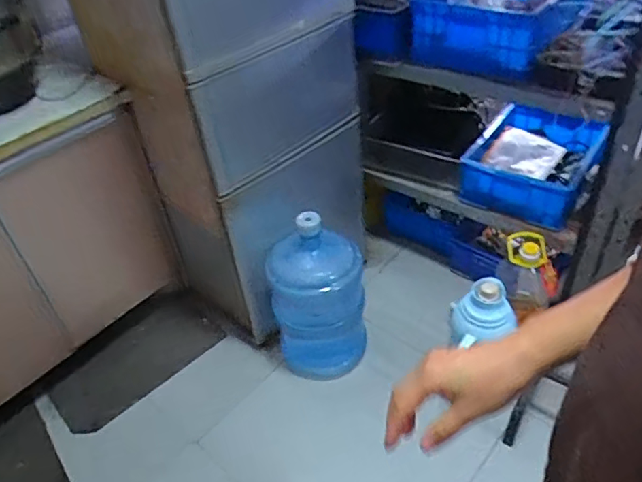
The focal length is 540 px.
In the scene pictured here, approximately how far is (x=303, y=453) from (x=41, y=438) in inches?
27.75

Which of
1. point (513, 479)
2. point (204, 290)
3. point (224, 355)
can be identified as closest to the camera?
point (513, 479)

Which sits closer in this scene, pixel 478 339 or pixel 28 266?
pixel 478 339

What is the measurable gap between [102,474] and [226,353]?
0.425 m

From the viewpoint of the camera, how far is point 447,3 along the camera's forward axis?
54.95 inches

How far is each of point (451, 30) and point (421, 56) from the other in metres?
0.090

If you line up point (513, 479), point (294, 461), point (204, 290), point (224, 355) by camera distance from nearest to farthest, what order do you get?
point (513, 479) → point (294, 461) → point (224, 355) → point (204, 290)

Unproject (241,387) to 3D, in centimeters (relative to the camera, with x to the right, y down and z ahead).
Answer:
(-21.4, 39.6, 145.1)

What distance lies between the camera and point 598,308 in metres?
0.405

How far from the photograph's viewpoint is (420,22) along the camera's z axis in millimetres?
1330

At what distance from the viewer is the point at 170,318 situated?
1.637 m

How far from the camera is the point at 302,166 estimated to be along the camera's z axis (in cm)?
140.2

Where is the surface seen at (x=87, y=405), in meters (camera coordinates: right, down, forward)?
(-0.646, 0.454, 1.485)

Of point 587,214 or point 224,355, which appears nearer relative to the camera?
point 587,214

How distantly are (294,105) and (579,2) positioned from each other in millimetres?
716

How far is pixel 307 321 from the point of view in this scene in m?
1.372

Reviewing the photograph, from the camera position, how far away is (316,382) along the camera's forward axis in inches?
57.58

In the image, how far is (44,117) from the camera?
1.280m

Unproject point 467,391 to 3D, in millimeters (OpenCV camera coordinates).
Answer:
(114, 116, 417)

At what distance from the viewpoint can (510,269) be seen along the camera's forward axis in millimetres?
1393

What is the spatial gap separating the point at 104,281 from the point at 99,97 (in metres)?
0.578

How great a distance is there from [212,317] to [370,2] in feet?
3.402
